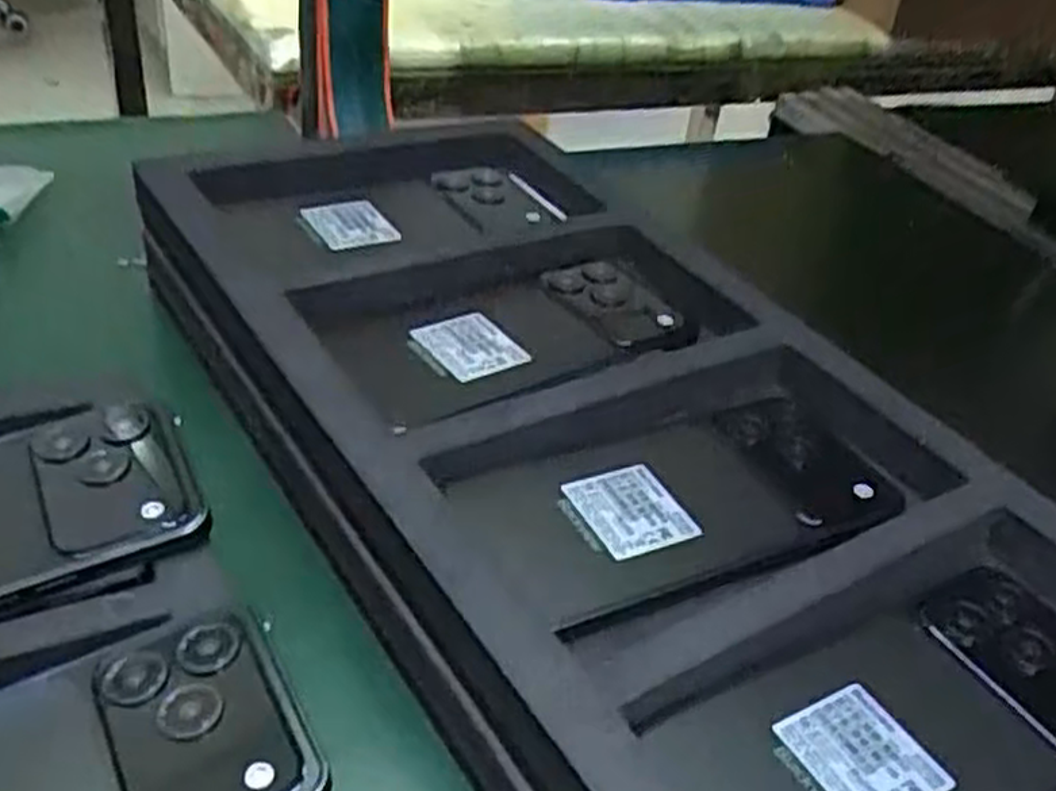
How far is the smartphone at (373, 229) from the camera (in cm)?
48.0
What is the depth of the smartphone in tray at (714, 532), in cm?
35.2
